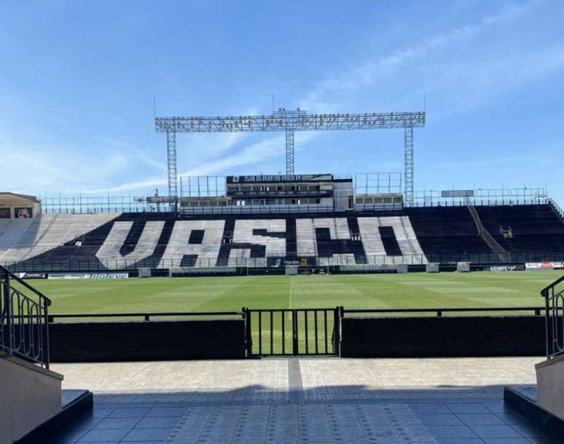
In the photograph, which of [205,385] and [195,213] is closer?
[205,385]

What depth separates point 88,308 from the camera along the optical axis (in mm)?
19578

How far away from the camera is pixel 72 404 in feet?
19.7

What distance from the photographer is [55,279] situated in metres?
47.6

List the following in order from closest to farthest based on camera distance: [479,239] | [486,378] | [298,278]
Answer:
1. [486,378]
2. [298,278]
3. [479,239]

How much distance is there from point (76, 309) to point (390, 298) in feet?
48.7

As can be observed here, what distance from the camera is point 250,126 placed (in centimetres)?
7012

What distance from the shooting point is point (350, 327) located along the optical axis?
9.51 metres

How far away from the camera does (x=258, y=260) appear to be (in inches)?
2103

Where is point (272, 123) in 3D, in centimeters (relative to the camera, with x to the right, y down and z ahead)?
(-162, -1626, 7125)

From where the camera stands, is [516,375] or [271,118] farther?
[271,118]

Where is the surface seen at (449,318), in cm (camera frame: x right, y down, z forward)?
(364, 209, 938)

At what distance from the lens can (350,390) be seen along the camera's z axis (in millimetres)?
7172

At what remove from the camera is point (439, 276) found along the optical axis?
1622 inches

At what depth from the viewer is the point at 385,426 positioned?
18.5ft

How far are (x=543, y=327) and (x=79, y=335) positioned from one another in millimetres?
10105

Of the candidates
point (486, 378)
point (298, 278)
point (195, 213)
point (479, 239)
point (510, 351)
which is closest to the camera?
point (486, 378)

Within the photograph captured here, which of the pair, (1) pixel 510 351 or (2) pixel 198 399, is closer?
(2) pixel 198 399

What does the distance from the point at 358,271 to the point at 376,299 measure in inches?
1114

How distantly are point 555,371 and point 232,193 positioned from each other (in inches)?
2862

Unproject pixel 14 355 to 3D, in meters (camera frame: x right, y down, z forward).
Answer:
(-3.09, 1.54, 4.99)

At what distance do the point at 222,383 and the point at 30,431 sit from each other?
11.2ft

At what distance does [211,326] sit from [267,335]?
3453 mm
